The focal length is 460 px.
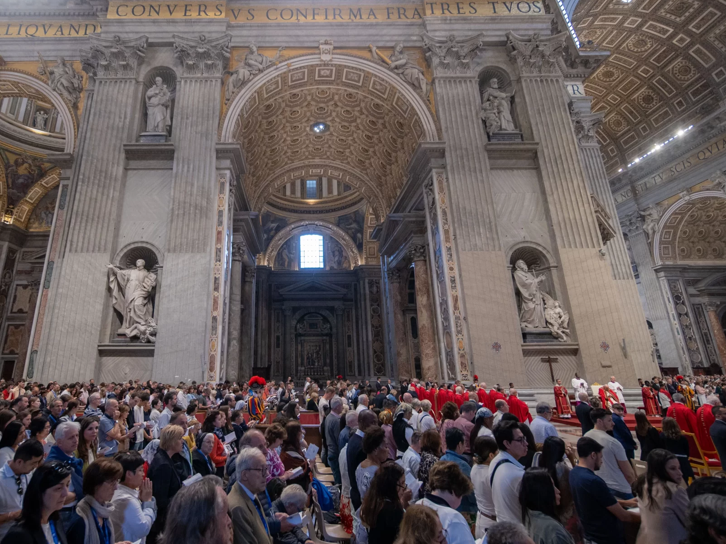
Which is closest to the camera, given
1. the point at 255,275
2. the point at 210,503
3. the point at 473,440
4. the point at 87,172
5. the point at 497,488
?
the point at 210,503

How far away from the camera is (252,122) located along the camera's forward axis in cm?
1515

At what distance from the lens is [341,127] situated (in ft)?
60.6

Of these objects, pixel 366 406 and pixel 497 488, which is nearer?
pixel 497 488

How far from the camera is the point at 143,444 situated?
552 centimetres

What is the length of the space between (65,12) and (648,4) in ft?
81.4

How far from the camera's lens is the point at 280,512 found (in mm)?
3018

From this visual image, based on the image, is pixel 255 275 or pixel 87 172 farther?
pixel 255 275

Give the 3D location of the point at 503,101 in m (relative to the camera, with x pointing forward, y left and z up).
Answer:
(14.59, -4.12, 5.24)

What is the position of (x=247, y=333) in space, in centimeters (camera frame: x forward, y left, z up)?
(2168, 566, -287)

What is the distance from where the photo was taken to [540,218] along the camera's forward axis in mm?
13665

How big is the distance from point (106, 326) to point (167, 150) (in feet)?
17.0

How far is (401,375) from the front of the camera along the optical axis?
20.1 meters

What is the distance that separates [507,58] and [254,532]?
51.7 feet

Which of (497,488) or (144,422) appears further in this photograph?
(144,422)

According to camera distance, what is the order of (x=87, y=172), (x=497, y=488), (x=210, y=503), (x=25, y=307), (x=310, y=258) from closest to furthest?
(x=210, y=503) < (x=497, y=488) < (x=87, y=172) < (x=25, y=307) < (x=310, y=258)

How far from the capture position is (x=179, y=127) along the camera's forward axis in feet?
41.5

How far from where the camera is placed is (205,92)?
1315cm

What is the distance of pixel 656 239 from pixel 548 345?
17.6m

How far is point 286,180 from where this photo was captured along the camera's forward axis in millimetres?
21576

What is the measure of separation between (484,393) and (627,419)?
2.92 meters

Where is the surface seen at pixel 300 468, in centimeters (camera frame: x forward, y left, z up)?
(413, 59, -170)

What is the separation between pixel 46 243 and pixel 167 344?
12.7 meters
